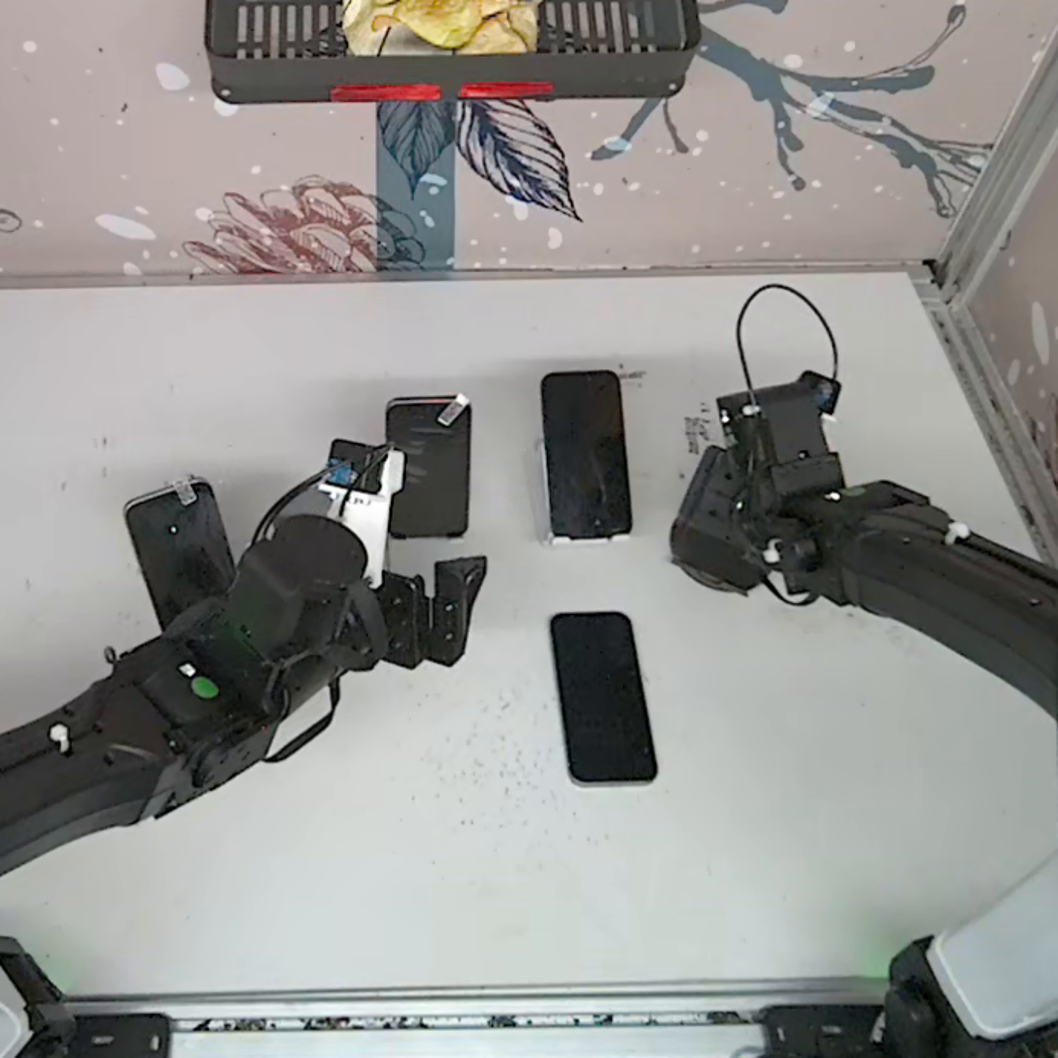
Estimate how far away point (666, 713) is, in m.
0.914
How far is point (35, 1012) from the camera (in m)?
0.640
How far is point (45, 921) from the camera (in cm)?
82.1
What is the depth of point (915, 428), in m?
1.114
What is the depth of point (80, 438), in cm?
111.0
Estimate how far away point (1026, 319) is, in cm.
114.9
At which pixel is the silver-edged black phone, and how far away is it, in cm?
(583, 409), 97.5 cm
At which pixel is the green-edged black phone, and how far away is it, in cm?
(608, 722), 90.8 cm
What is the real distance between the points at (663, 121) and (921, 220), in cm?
33.1
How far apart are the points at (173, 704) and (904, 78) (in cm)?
93.5
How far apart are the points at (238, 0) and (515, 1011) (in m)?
0.819
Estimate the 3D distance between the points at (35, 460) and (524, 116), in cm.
60.4
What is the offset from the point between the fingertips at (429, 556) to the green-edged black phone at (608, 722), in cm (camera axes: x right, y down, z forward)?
15.1, 15.1, 9.0
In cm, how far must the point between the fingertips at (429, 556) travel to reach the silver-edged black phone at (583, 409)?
23.7
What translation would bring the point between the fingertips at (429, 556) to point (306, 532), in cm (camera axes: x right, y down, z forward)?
-8.1, -4.3, -17.6
